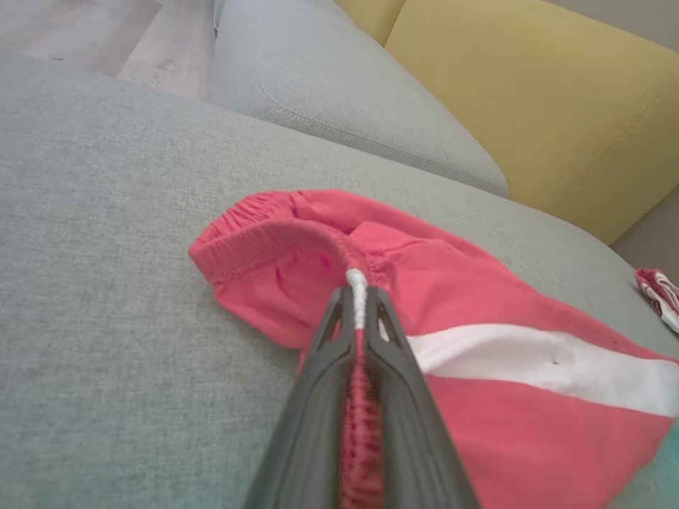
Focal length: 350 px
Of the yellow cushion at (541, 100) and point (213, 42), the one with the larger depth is point (213, 42).
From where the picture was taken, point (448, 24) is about 1086 millimeters away.
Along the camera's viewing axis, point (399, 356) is 77 millimeters out.
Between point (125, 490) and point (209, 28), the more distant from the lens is point (209, 28).
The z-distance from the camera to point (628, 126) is 589 millimeters.
